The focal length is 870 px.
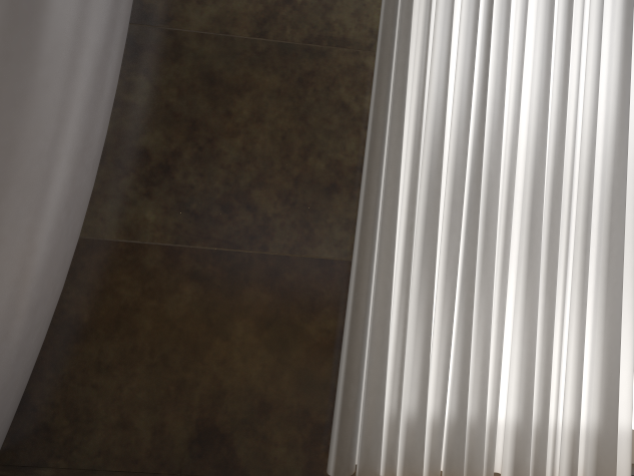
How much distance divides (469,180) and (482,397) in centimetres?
35

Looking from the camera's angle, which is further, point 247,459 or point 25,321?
point 247,459

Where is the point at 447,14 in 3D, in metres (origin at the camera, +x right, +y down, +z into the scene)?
(0.22, -0.37, 1.43)

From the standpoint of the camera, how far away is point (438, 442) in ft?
4.93

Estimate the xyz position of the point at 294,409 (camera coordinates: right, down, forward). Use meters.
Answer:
(-0.03, 0.27, 1.52)

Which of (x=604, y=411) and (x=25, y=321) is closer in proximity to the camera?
(x=25, y=321)

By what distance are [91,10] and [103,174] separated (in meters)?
0.40

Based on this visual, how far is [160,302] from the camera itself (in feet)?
4.87

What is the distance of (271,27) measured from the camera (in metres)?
1.46

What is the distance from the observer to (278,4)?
4.76 ft

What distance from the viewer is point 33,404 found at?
1.48 metres

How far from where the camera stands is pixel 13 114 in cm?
106

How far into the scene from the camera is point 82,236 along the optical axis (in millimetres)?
1464

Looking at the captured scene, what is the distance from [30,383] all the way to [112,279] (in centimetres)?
20

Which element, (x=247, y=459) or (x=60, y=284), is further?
(x=247, y=459)

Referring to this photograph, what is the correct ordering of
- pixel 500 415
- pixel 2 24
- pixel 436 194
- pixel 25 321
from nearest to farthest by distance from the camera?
pixel 2 24, pixel 25 321, pixel 436 194, pixel 500 415

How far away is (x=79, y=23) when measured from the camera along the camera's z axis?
3.59 ft

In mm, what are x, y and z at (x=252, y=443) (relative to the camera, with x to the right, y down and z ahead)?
(-102, 323, 1522)

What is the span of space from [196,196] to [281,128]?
0.18 m

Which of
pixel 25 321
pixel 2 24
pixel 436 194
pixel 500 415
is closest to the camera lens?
pixel 2 24

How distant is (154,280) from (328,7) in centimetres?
54

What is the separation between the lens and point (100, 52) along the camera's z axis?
1144 mm

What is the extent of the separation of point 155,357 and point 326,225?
34cm
